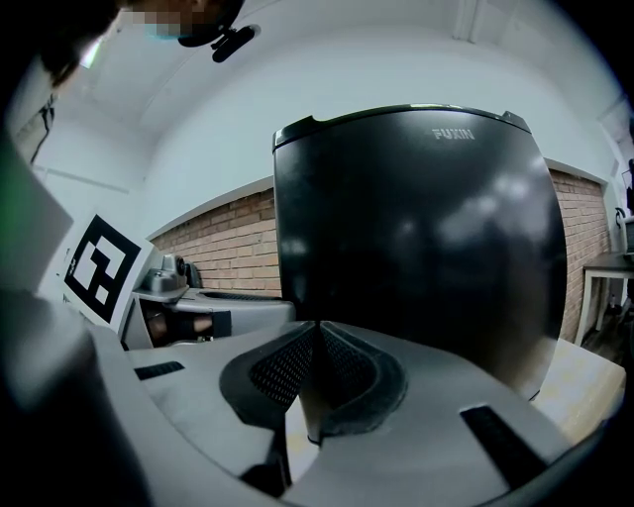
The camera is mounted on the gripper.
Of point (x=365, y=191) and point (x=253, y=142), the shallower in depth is point (x=365, y=191).
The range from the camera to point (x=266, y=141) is 24.4 inches.
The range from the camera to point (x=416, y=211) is 4.9 inches.
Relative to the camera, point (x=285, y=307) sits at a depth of 4.9 inches.
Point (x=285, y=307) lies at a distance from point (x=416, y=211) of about 5.9 inches.
